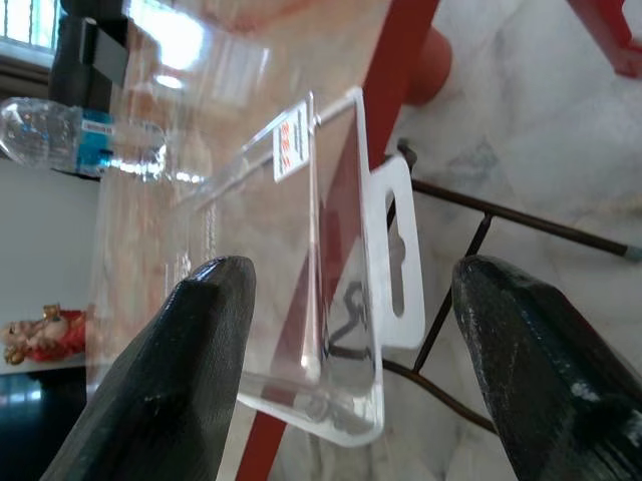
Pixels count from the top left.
- What's the camera's distance to point (517, 82)?
- about 87.9 cm
- Find the distance between point (517, 82) and point (461, 155).
- about 19.2 cm
- Say which is nearer to the lens: point (100, 389) or point (464, 137).
- point (100, 389)
- Estimate the camera's range to point (573, 125).
- about 79.5 cm
- What's the depth to point (355, 191)?
- about 12.8 cm
- How distant is point (100, 389) from point (464, 137)?
- about 102.6 cm
- Estimate how far point (573, 125) lies from point (355, 191) in the physical scene.
- about 84.5 cm
- Which lies at the greater depth: point (596, 138) or point (461, 155)?
- point (461, 155)
